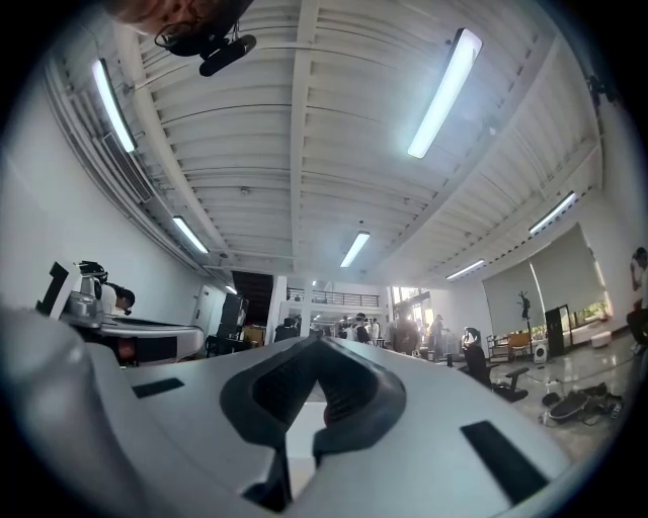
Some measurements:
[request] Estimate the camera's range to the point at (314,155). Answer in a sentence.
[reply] In camera coordinates, the point at (314,155) has a depth of 4.8 feet.
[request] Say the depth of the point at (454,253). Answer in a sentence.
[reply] From where the picture was taken, the point at (454,253) is about 9.8 feet away.
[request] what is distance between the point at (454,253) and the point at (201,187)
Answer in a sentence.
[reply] The point at (454,253) and the point at (201,187) are 17.0 feet apart.
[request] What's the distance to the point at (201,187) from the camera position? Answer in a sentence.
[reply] In camera coordinates, the point at (201,187) has a depth of 5.8 feet.
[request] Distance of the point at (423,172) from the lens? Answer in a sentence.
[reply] From where the picture was taken, the point at (423,172) is about 4.9 feet away.
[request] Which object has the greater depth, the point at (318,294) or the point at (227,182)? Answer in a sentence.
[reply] Of the point at (318,294) and the point at (227,182), the one sitting further away is the point at (318,294).
